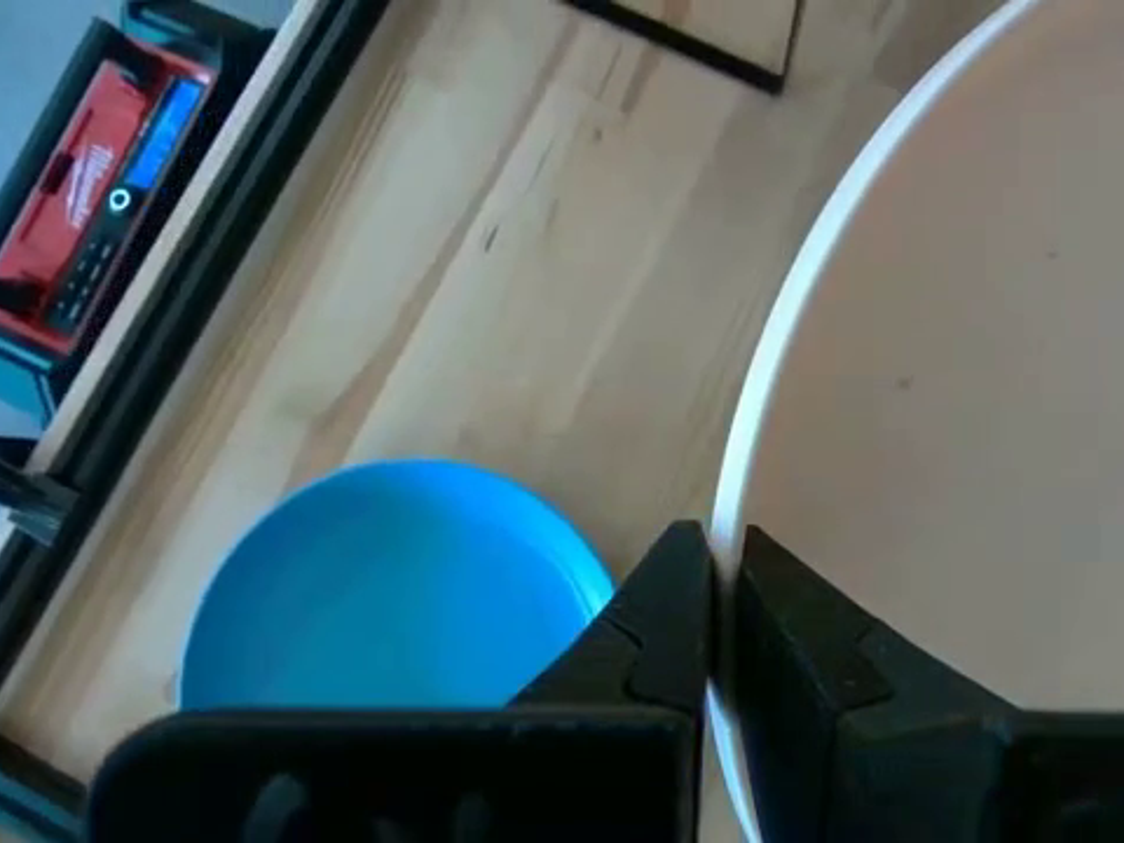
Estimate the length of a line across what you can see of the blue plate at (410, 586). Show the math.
Actual span: about 17.3 cm
Edges: (208, 586), (609, 582)
Apparent span = sqrt((609 - 208)^2 + (586 - 582)^2) = 401 px
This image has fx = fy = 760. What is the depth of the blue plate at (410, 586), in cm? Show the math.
Distance = focal length * actual span / apparent span = 760 * 17.3 / 401 = 32.8 cm
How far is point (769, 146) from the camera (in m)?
0.371
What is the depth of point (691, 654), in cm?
6.8
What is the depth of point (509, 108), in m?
0.378
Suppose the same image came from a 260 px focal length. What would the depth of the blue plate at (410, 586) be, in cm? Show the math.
Distance = focal length * actual span / apparent span = 260 * 17.3 / 401 = 11.2 cm
